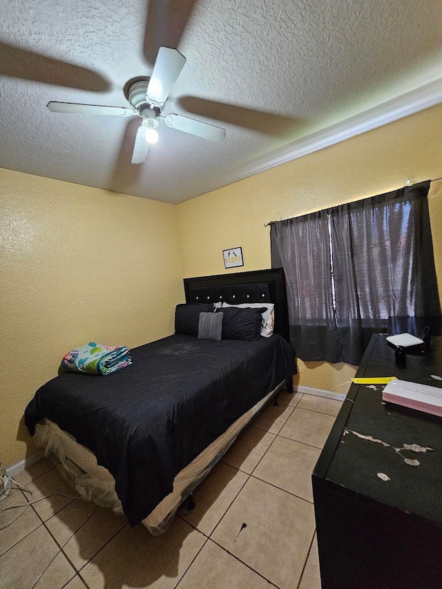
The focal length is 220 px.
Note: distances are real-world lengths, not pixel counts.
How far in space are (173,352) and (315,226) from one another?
1847mm

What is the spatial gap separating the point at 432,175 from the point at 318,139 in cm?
92

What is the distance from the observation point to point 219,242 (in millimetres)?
2922

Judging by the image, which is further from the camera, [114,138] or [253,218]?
[253,218]

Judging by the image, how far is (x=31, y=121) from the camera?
1.43m

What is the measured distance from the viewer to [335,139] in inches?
77.1

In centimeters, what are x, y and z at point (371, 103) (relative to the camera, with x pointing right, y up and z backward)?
(113, 143, -168)

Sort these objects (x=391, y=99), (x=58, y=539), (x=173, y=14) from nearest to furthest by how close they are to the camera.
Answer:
1. (x=173, y=14)
2. (x=58, y=539)
3. (x=391, y=99)

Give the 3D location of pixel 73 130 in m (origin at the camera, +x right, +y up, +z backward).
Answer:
(-1.02, 1.13, -1.54)

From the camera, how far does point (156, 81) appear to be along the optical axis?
108cm

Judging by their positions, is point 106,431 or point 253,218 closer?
point 106,431

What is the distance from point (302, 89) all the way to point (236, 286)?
72.1 inches

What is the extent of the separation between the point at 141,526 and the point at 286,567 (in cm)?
82

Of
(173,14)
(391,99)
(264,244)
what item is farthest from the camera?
(264,244)

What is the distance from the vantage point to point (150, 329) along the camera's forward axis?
288cm

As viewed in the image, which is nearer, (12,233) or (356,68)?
(356,68)

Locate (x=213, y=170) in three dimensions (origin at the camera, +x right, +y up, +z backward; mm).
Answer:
(-78, 1324, -2396)

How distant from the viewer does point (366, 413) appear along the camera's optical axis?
804 millimetres

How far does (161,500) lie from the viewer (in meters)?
1.14

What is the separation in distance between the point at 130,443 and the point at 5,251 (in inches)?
73.5

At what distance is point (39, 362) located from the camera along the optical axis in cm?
198

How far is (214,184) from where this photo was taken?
2727mm

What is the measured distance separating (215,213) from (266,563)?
9.88ft
